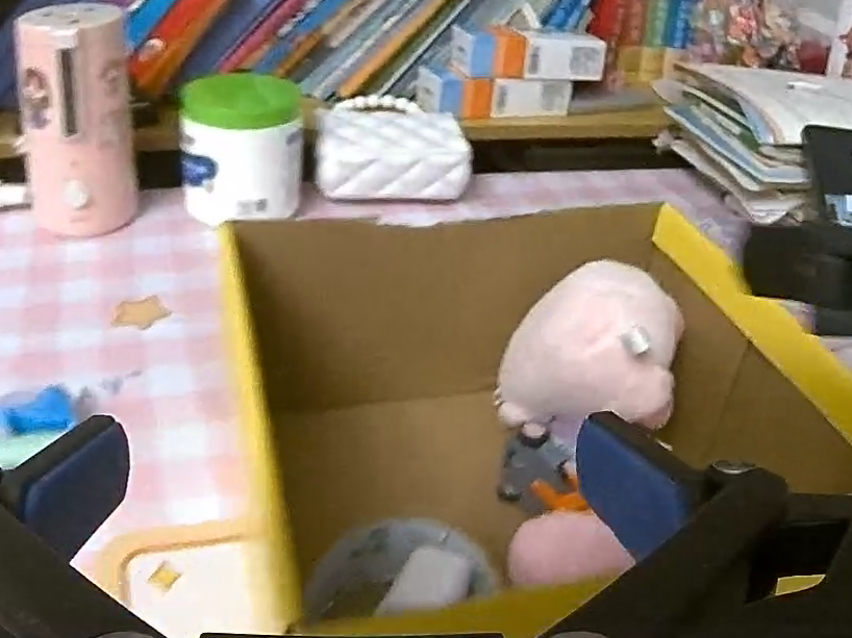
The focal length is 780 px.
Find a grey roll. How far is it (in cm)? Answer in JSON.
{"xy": [403, 569], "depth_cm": 28.0}
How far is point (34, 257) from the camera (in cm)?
54.6
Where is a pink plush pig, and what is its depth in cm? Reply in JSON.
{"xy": [590, 351], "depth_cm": 34.1}
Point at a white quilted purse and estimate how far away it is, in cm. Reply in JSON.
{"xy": [392, 159], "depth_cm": 62.9}
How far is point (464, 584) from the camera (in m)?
0.269
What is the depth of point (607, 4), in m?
0.786
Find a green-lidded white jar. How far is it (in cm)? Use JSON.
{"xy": [244, 153], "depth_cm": 56.4}
